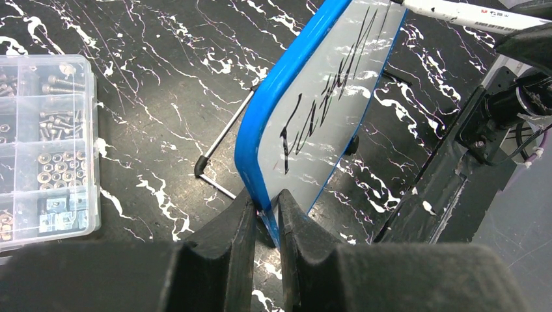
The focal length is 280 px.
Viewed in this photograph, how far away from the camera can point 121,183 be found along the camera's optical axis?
334mm

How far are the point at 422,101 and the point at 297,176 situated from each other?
40.5 centimetres

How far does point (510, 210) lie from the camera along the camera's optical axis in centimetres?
45.2

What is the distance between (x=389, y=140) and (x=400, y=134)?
0.073 feet

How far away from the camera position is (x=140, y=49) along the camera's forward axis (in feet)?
1.238

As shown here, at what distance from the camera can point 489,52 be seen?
0.525m

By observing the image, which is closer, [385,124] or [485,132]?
[385,124]

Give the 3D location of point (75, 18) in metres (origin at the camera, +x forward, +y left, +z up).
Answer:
(0.367, 0.259, 0.186)

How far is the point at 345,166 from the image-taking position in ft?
1.330

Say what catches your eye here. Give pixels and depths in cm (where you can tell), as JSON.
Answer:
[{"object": "clear plastic compartment box", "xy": [45, 149]}, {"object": "thin metal stand leg", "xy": [228, 128], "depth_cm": 37.9}]

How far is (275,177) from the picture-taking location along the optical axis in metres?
0.115

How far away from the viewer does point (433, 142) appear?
17.66 inches

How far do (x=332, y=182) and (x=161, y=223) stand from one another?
22.9 centimetres

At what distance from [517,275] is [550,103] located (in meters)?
0.260

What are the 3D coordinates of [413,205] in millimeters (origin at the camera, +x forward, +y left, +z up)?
(416, -211, -69)

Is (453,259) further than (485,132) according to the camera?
No

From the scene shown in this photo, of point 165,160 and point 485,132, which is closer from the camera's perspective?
point 165,160

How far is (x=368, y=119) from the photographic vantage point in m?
0.431
